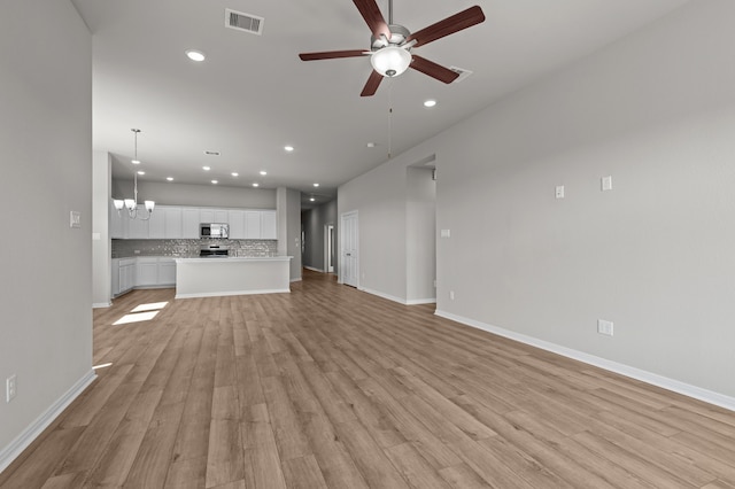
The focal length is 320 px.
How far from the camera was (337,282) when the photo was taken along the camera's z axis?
10180mm

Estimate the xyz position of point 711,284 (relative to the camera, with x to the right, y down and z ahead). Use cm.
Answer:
(257, 30, 242)

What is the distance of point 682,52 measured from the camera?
2.57m

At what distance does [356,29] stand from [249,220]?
8073 millimetres

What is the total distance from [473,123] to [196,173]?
685 centimetres

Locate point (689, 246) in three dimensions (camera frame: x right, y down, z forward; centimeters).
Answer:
(252, 1, 254)

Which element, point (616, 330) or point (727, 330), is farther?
point (616, 330)

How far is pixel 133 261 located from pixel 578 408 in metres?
9.90

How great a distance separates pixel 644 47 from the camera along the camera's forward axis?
279 centimetres

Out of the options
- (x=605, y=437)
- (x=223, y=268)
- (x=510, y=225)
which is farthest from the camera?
(x=223, y=268)

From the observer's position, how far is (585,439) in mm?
1928

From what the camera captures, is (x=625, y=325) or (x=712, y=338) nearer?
(x=712, y=338)

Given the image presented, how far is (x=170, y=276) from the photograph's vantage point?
9.16m

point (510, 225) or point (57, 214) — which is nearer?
point (57, 214)

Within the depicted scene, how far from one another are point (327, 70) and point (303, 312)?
12.6 feet

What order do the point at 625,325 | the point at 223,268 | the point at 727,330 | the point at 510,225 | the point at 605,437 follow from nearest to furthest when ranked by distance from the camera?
the point at 605,437 → the point at 727,330 → the point at 625,325 → the point at 510,225 → the point at 223,268

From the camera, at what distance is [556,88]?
350 centimetres

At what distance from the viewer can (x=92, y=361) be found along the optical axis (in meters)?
2.99

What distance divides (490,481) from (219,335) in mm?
3668

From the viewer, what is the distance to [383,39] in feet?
6.70

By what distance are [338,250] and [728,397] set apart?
30.0 ft

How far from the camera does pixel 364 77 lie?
3.57m

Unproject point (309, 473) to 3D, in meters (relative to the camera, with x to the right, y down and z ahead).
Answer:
(-0.29, 1.15, 1.63)
